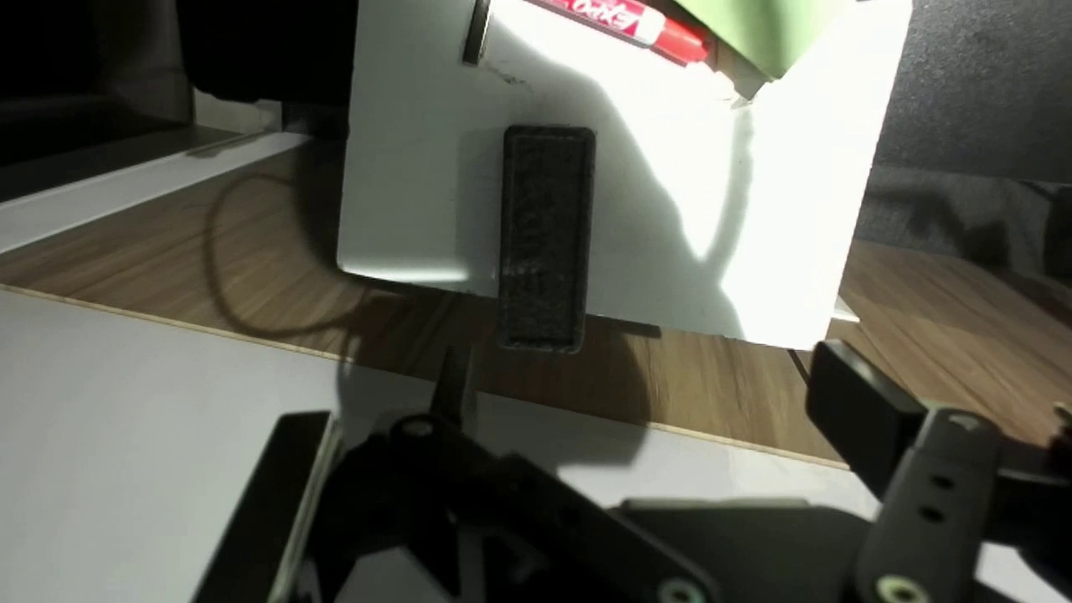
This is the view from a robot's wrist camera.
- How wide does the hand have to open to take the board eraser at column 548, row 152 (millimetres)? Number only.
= 51
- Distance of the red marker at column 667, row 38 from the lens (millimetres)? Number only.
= 334
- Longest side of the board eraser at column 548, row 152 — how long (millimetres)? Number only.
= 128
